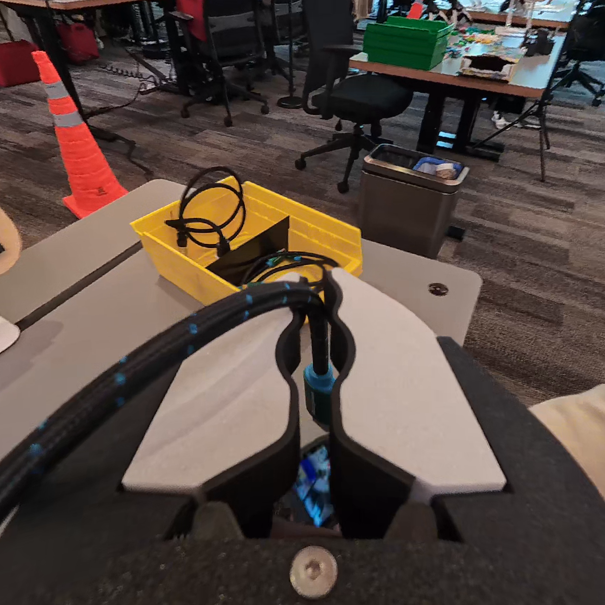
- how far is it the surface at (356, 422) to the surface at (62, 118)
(Unit: millimeters) Format: JSON
- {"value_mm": 2186}
- Tell me the distance from the camera to the surface at (450, 306). (Unit: millimeters) Format: JSON
- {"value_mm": 608}
- Are the camera and the surface at (502, 42) less than 3900 millimeters apart? Format: JSON
- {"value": true}
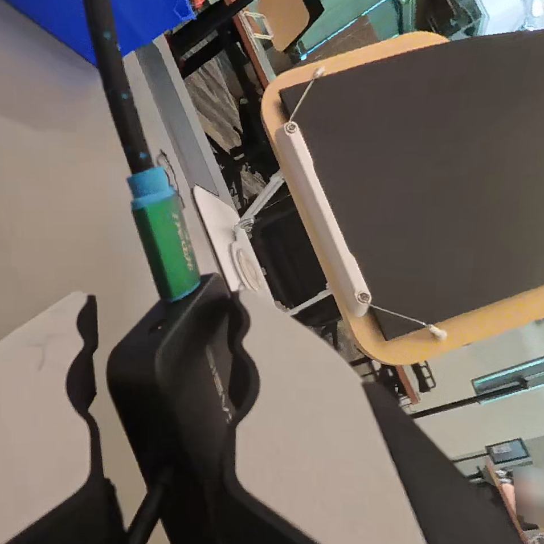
- how far is it the surface at (116, 12) to the surface at (13, 381)
(Unit: millimeters) Format: JSON
- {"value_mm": 413}
- Tell me the distance from the camera to the surface at (116, 12). (Unit: millimeters) Format: JSON
- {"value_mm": 404}
- Are the camera and the surface at (20, 209) less than 500 millimeters apart? Format: JSON
- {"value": true}
